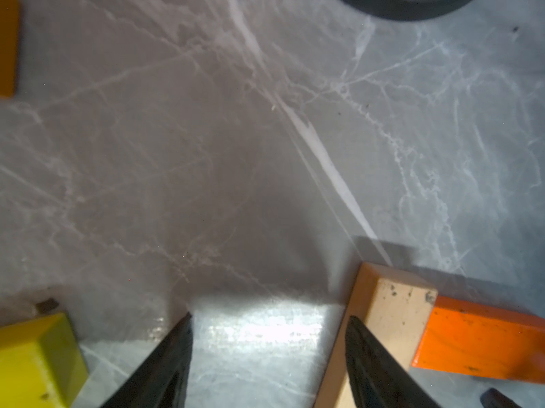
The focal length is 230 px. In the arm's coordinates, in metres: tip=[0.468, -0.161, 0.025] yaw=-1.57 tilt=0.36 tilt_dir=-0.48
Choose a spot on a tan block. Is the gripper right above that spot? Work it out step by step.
Tan block: pixel (398, 307)
Going straight down, the gripper lands at: (268, 319)
Gap right in the picture ≈ 0.051 m
Gap up in the picture ≈ 0.009 m
Picture right, in the arm's axes = (cos(yaw), sin(yaw)) = (cos(-1.57), sin(-1.57)) = (0.001, -1.000)
Picture up, in the arm's axes = (-sin(yaw), cos(yaw)) = (1.000, 0.001)
Move = gap right · picture right + gap up · picture up = 0.051 · (0.001, -1.000) + 0.009 · (1.000, 0.001) = (0.009, -0.051) m
Goal = tip + move = (0.468, -0.161) + (0.009, -0.051) = (0.477, -0.212) m
Distance to move = √(0.009² + (-0.051)²) = 0.052 m
Lined up (within 0.02 m)? 0.052 ≥ 0.02, so no
